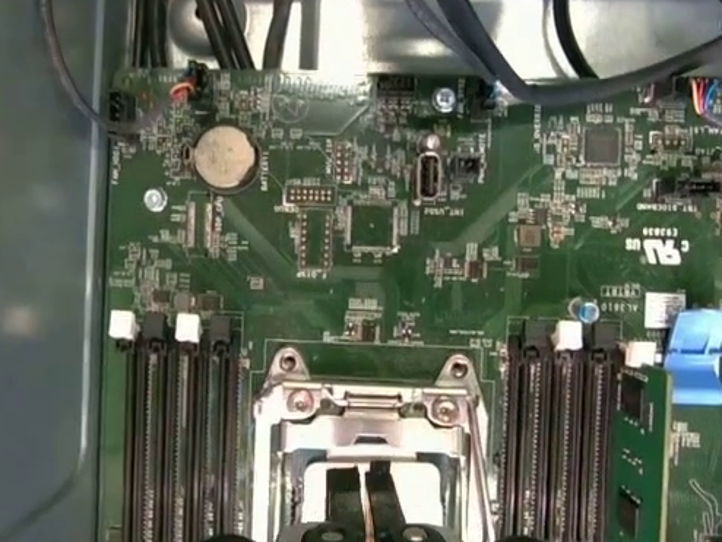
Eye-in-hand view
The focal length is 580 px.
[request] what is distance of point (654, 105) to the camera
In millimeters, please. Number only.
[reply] 192
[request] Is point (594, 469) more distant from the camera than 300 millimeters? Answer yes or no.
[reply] no
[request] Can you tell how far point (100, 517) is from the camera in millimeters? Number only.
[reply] 190
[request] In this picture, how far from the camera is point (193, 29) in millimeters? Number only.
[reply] 203
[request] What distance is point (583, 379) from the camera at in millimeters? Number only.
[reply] 189
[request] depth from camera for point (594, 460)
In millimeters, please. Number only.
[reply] 190
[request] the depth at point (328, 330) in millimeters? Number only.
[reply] 191
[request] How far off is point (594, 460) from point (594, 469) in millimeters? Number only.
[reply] 3
